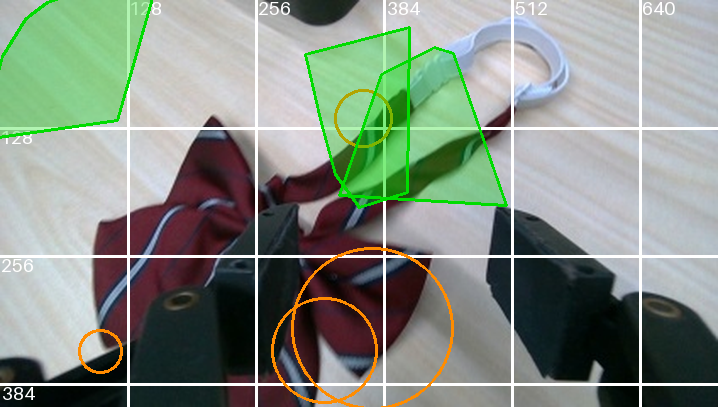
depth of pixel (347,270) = 0.15 metres.
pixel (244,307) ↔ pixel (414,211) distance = 0.11 metres.
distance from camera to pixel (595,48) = 0.18 metres.
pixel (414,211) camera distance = 0.17 metres.
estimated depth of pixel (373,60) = 0.19 metres.
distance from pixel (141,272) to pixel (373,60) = 0.15 metres.
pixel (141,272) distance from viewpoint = 0.17 metres.
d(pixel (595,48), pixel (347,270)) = 0.16 metres.
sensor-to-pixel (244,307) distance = 0.07 metres.
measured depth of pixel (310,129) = 0.19 metres.
